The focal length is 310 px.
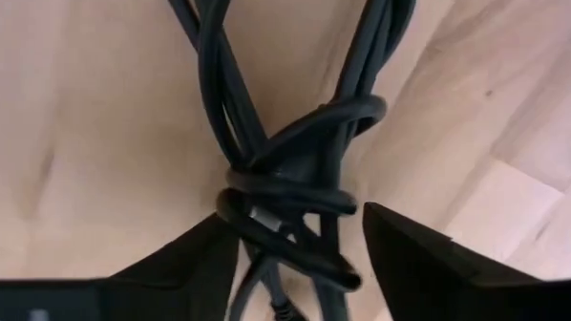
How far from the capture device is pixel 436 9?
0.296ft

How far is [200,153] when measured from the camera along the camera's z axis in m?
0.093

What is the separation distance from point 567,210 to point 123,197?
0.562 feet

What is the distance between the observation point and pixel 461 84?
0.100 metres

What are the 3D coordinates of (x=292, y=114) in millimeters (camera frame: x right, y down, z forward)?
(2, -14, 94)

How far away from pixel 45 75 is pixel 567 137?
0.171 meters

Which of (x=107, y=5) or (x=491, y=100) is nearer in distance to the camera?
(x=107, y=5)

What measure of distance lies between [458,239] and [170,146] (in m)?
0.115

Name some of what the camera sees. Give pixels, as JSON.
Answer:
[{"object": "black cable", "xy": [293, 192]}]

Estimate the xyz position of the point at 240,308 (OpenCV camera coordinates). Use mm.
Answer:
(-17, 54, 112)

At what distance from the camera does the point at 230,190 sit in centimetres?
9.3

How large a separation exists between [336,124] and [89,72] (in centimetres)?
6.7

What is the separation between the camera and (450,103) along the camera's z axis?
0.102m

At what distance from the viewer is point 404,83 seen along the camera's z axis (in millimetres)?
97

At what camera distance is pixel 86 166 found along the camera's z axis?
0.088 meters

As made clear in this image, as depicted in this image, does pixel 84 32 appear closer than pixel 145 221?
Yes

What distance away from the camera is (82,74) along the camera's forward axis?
0.079 meters
